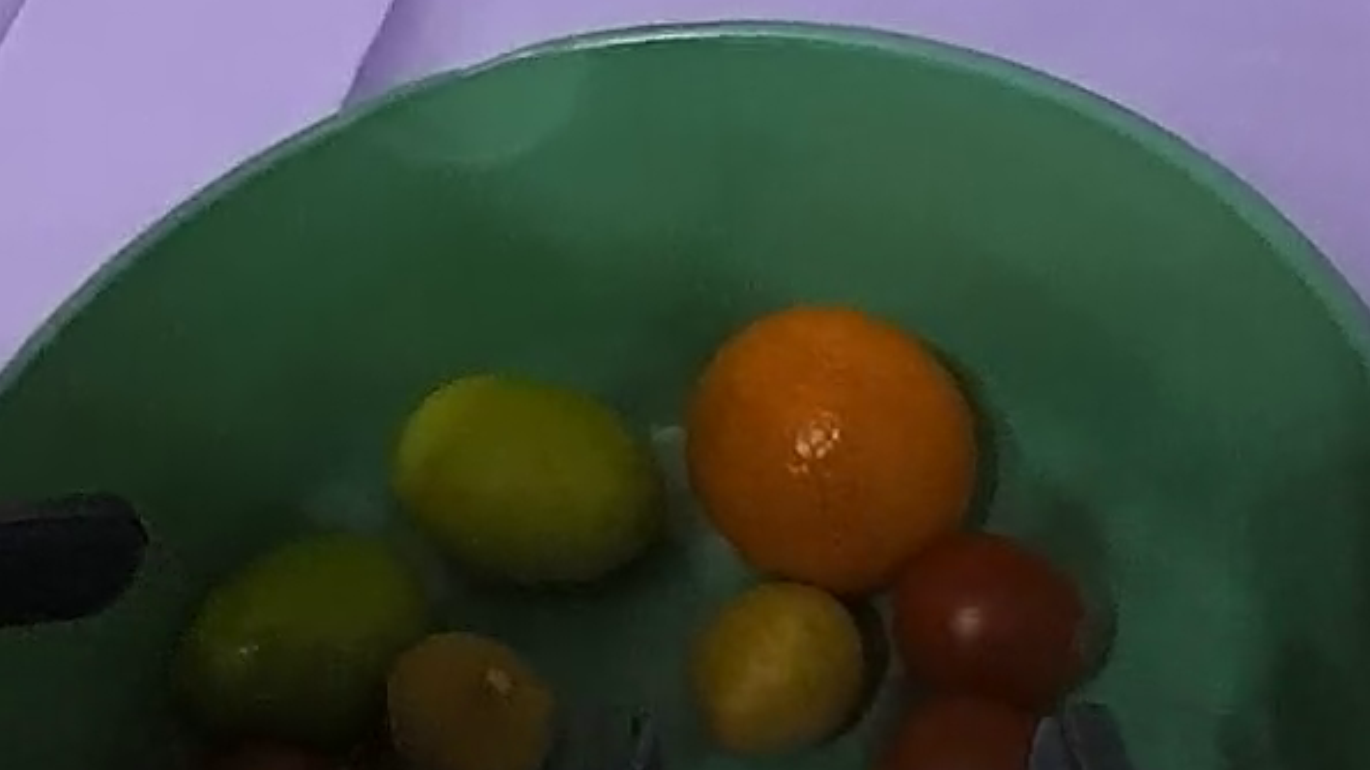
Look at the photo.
Query: In a photo editor, should I drag the orange @ <836, 448> left or right to bring it horizontally closer to the green fruit @ <540, 489>?
Result: left
Query: Suppose the orange @ <836, 448> is moved to where the green fruit @ <540, 489> now sits. Which way does it go in the image, right or left?
Result: left
